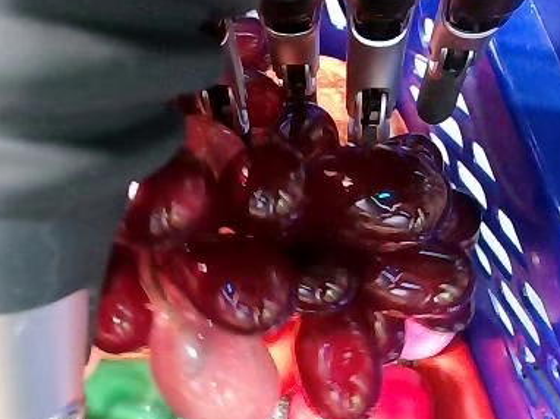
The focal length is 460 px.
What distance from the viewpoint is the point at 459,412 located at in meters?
0.242

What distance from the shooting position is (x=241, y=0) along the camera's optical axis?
6.1cm

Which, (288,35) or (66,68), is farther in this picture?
(288,35)

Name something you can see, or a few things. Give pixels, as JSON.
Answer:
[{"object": "red grapes", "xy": [302, 235]}]

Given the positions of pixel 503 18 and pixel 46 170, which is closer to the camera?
pixel 46 170

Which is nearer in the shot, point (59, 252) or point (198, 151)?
point (59, 252)

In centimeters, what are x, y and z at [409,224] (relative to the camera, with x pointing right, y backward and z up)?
(3.1, -10.8, -0.4)

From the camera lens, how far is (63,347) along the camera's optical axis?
66mm

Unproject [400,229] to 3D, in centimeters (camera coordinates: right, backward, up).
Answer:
(2.9, -10.8, -0.5)

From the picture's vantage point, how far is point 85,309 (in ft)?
0.221

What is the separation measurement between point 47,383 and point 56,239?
23 millimetres

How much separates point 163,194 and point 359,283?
1.96 inches

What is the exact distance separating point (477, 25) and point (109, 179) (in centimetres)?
9.1

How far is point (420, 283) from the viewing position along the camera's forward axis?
0.108 meters

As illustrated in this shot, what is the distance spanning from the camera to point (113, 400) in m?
0.248

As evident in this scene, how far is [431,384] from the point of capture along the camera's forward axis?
0.246 meters

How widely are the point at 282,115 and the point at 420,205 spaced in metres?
0.055

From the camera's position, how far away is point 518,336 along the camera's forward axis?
19.0 centimetres
